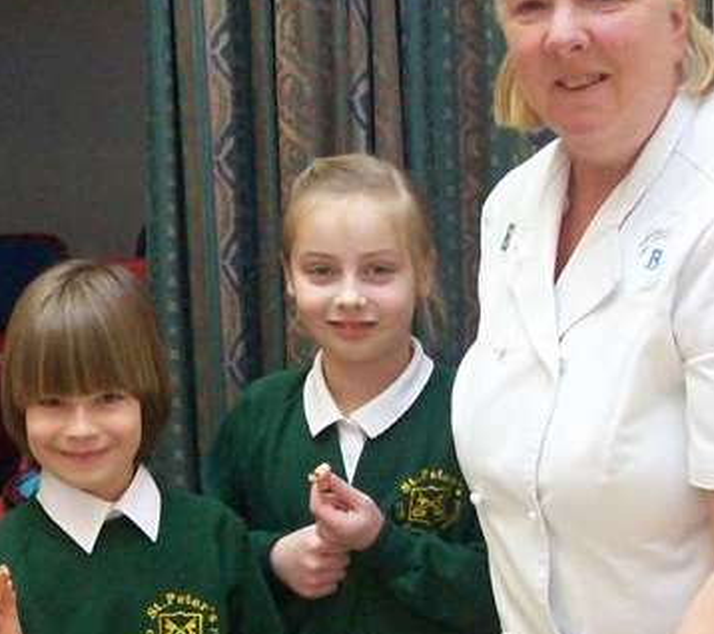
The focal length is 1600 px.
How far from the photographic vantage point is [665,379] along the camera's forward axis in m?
1.28

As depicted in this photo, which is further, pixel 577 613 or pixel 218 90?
pixel 218 90

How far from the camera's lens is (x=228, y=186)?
2.11 m

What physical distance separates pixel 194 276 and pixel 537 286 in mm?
828

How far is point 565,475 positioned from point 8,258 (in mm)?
2719

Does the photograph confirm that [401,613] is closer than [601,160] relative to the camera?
No

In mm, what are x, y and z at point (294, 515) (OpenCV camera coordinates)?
(-69, 217, 1745)

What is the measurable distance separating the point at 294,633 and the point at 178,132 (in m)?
0.74

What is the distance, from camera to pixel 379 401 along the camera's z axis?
5.67ft

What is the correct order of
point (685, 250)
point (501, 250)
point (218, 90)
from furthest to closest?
point (218, 90) → point (501, 250) → point (685, 250)

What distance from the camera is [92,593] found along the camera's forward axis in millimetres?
1577

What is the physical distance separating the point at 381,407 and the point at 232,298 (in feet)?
1.52

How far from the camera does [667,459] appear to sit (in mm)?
1279

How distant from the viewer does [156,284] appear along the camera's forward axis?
7.07 ft

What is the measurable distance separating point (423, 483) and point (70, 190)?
4071mm

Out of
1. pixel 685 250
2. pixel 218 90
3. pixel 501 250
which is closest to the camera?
pixel 685 250

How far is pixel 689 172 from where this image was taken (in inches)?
51.6

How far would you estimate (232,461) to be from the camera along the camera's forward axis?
182 cm

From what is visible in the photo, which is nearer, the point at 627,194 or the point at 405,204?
the point at 627,194

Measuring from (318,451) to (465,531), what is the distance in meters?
0.18

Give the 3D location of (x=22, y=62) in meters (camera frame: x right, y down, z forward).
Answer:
(-1.16, -0.88, 5.57)

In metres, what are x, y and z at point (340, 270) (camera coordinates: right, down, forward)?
(-0.02, -0.05, 1.70)

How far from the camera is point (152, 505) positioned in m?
1.63
